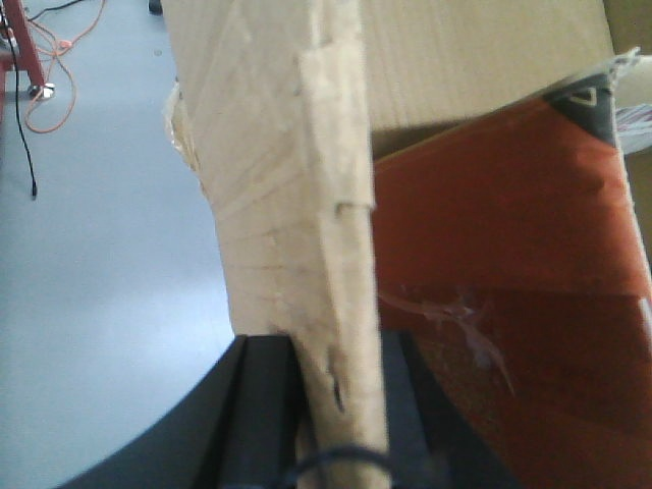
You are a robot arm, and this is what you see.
range to pixel [313, 154] - 8.4cm
closest between pixel [386, 315] and pixel [301, 71] - Pixel [301, 71]
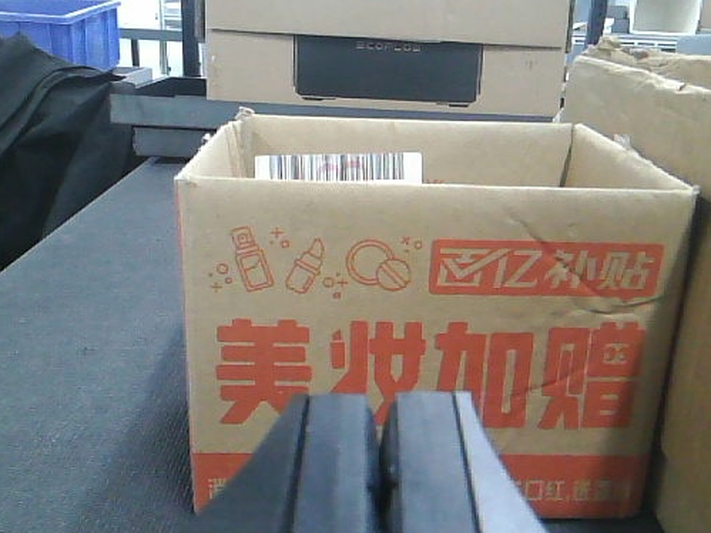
range to pixel [677, 141] - 30.1cm
closest between pixel [87, 462] and pixel [177, 378] - Pixel [87, 462]
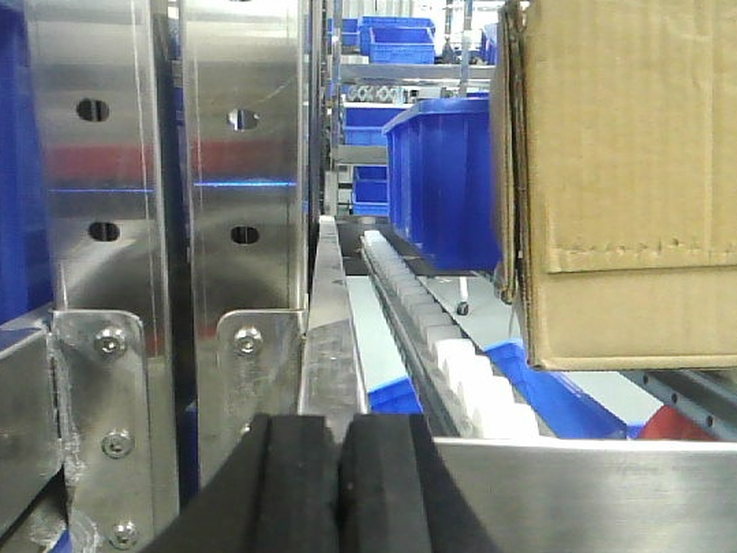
range to pixel [709, 111] - 31.1cm
closest between pixel [586, 294] and pixel [141, 152] - Pixel [141, 152]
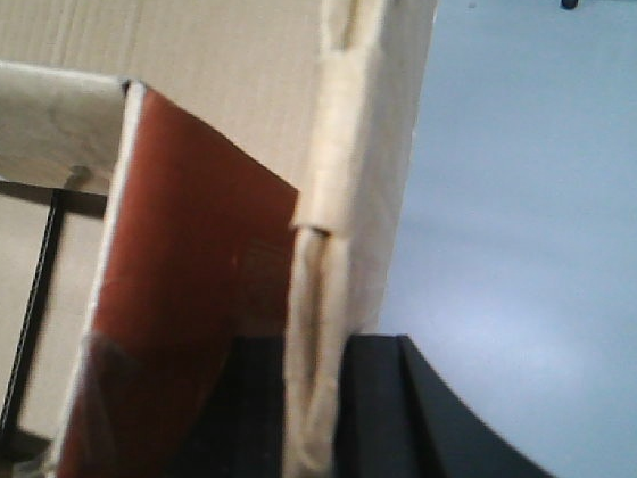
range to pixel [209, 179] - 13.8cm
closest between pixel [221, 181] and pixel [31, 347] - Pixel [221, 181]
